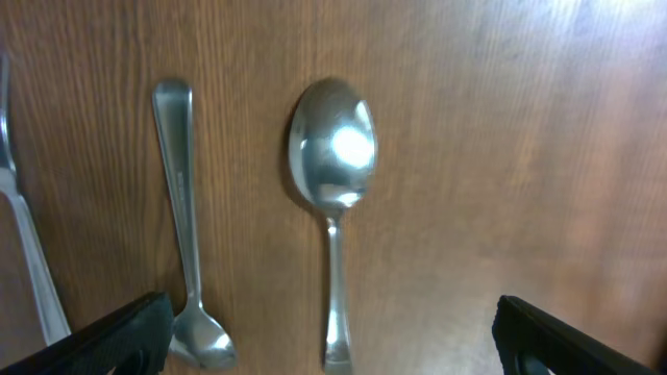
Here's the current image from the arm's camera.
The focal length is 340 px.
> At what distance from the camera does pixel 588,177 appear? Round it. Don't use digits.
eighteen centimetres
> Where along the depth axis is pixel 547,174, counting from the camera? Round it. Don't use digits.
eighteen centimetres
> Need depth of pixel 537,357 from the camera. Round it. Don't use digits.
eight centimetres
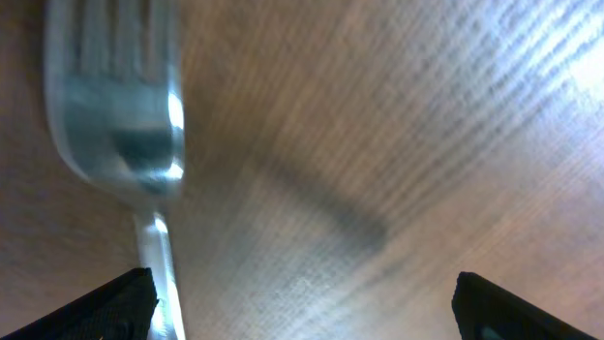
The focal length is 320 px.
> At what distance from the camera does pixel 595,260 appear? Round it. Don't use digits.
thirteen centimetres
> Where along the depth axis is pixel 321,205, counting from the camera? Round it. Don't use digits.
ten centimetres
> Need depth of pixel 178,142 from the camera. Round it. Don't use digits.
nine centimetres
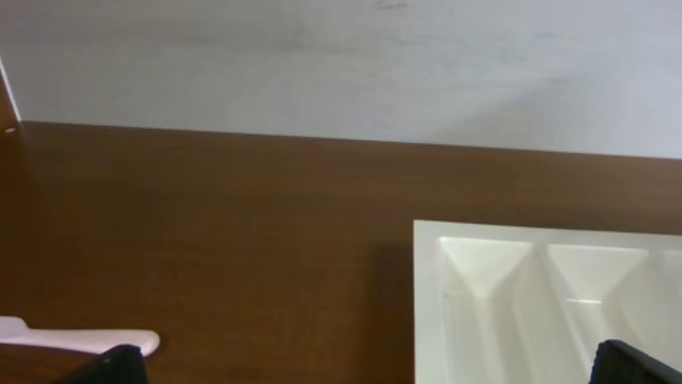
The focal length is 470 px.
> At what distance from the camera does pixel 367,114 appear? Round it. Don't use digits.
sixty centimetres
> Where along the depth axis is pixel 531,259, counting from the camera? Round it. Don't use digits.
thirty-three centimetres
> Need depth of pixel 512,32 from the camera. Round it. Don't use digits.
fifty-three centimetres
